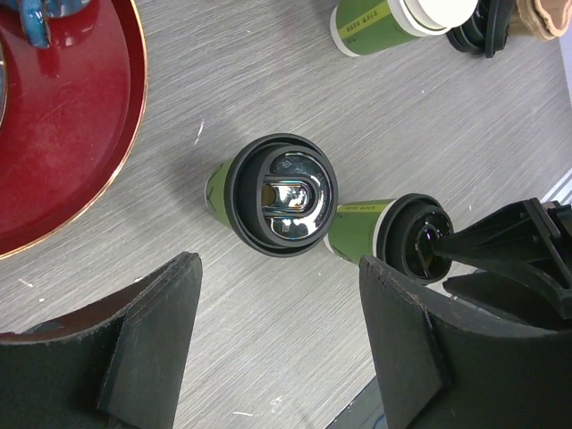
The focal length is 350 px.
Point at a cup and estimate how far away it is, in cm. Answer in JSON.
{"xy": [273, 192], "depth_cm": 23.7}
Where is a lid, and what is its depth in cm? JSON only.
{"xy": [433, 13], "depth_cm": 28.9}
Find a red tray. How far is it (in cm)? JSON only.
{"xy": [78, 91], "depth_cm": 27.5}
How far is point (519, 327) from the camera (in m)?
0.07
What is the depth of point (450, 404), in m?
0.07
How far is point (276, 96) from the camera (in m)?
0.36
